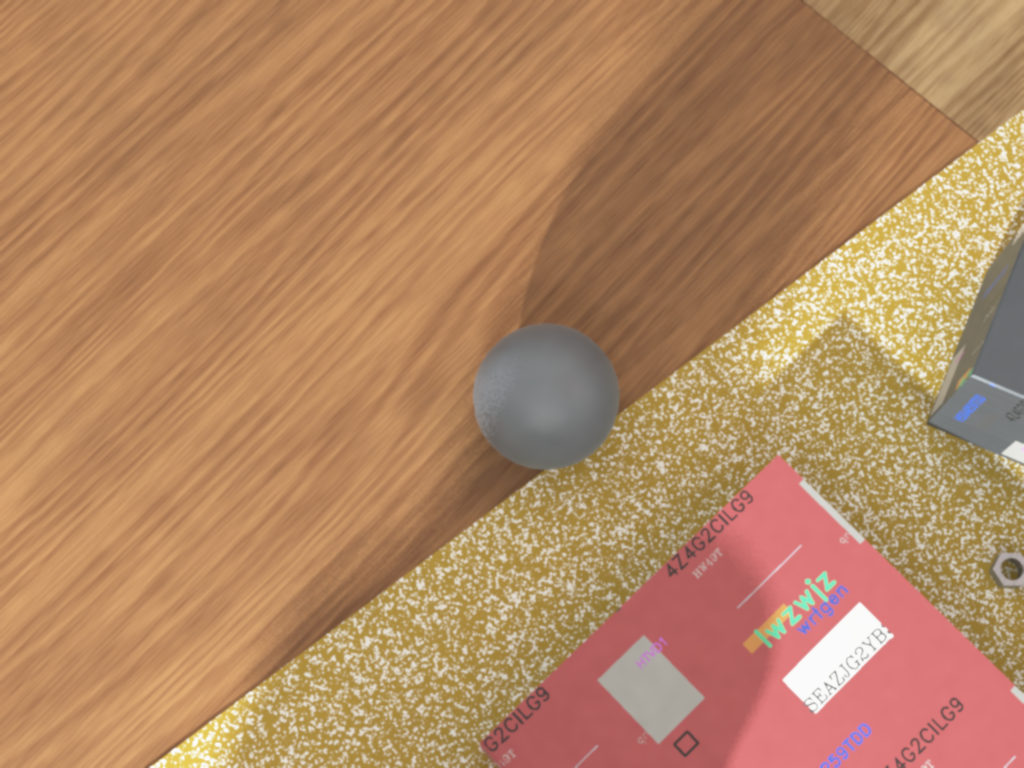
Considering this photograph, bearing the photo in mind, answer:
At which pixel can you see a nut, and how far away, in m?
(998, 575), 0.649 m

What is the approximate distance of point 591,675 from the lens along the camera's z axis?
0.61 m

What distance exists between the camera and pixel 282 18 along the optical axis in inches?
28.61

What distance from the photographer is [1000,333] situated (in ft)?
2.00

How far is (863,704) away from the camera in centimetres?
61.2

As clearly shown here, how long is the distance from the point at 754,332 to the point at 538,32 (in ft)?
0.54

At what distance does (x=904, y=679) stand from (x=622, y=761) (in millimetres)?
108

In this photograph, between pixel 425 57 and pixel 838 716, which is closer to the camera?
pixel 838 716

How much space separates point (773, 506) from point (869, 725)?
0.09 metres

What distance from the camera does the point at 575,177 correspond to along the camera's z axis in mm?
706

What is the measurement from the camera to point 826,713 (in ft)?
2.00

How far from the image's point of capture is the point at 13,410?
67.7 cm

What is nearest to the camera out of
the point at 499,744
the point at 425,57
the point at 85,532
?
the point at 499,744

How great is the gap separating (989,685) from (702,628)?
0.11 m

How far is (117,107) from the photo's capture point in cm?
71.5

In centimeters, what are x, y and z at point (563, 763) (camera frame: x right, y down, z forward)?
(1.9, 13.8, 60.6)

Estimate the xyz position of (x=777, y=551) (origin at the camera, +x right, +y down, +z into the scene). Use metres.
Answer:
(0.100, 0.063, 0.628)

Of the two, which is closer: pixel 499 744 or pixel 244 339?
pixel 499 744
